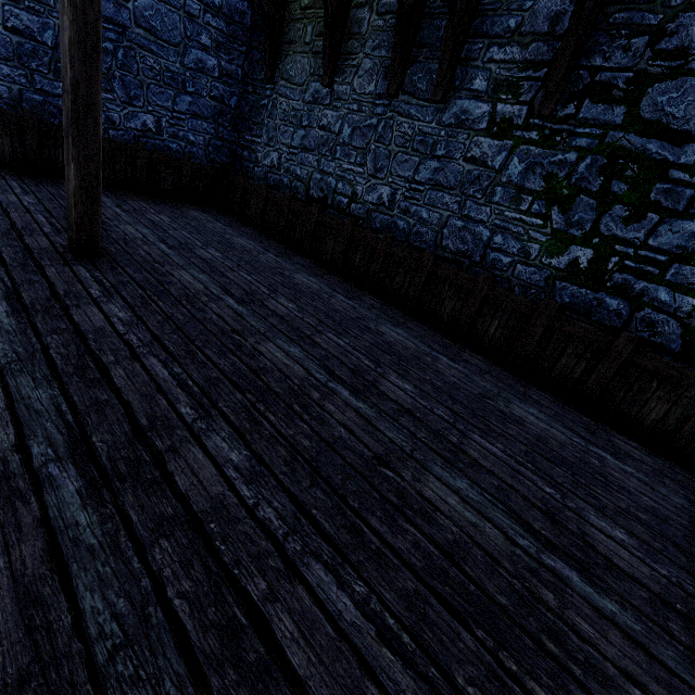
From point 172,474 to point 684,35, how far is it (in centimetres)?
646

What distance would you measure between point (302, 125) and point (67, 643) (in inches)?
345

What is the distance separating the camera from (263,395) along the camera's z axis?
9.06ft

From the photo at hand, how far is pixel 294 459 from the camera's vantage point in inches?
89.1

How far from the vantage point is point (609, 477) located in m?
3.24

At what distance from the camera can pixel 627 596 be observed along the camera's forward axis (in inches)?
82.4

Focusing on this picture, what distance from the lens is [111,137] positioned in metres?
7.36

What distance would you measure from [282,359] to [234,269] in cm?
263

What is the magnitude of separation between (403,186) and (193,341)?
15.8ft

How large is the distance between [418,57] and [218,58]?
16.6 ft

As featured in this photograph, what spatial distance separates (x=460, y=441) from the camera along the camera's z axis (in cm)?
303

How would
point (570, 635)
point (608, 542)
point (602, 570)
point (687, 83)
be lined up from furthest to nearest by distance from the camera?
point (687, 83)
point (608, 542)
point (602, 570)
point (570, 635)

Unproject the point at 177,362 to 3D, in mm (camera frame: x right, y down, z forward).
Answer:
(-1392, 120, 2846)

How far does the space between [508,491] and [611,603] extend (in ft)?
2.60

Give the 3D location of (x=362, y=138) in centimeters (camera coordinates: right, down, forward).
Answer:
(28, -402, 668)

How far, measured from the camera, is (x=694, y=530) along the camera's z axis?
2.89 m

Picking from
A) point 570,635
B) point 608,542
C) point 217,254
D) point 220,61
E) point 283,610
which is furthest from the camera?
point 220,61

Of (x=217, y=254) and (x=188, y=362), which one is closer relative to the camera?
(x=188, y=362)

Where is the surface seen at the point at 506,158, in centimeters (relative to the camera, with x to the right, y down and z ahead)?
(233, -277, 509)

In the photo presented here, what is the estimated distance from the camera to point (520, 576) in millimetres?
1994

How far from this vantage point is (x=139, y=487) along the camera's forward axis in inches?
70.2

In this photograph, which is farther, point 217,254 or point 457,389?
point 217,254

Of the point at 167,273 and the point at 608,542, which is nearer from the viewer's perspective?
the point at 608,542
